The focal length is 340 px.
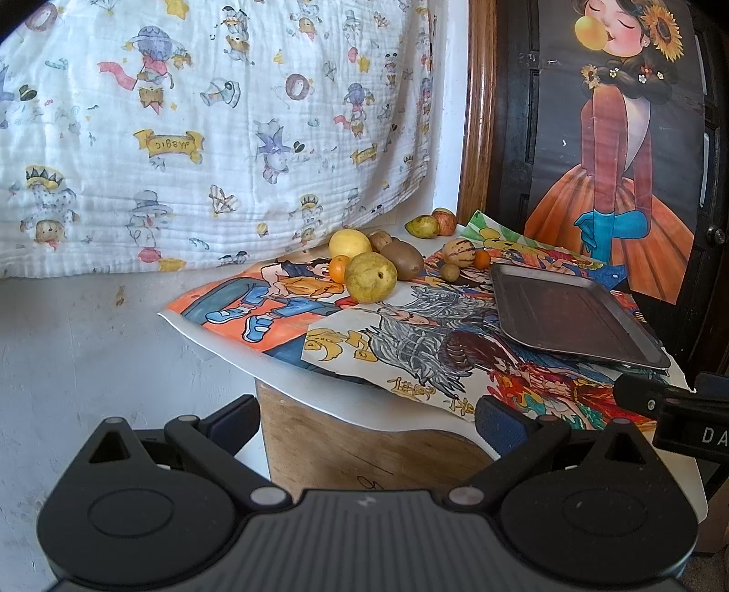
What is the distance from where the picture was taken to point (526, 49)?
2.333ft

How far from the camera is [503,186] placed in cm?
93.3

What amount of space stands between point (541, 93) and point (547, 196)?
13.08 inches

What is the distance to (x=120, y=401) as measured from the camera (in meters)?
0.270

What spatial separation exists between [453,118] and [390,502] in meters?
0.899

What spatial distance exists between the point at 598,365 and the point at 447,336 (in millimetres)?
157

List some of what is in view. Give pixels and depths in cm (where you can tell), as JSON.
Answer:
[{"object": "dark metal tray", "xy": [570, 314], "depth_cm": 37.5}, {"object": "white printed cloth", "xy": [205, 128], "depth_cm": 25.3}, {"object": "green pear", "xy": [370, 278], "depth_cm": 33.0}, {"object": "girl", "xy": [624, 137], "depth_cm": 67.2}, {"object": "brown kiwi", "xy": [402, 260]}, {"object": "striped melon", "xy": [458, 251], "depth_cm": 48.7}]

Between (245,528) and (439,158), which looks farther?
(439,158)

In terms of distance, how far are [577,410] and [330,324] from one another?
0.690ft

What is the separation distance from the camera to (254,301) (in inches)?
12.60

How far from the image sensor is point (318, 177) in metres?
0.399

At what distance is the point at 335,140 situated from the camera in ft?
1.318

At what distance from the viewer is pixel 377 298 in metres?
0.342

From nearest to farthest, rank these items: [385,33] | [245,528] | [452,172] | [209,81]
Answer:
[245,528] < [209,81] < [385,33] < [452,172]

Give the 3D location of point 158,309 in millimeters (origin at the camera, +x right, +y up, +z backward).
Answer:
(-210, 7, -293)

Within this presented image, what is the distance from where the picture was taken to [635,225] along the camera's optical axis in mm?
753

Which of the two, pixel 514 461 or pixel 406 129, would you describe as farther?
pixel 406 129

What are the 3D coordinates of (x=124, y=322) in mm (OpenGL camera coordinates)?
(-233, -6, -263)
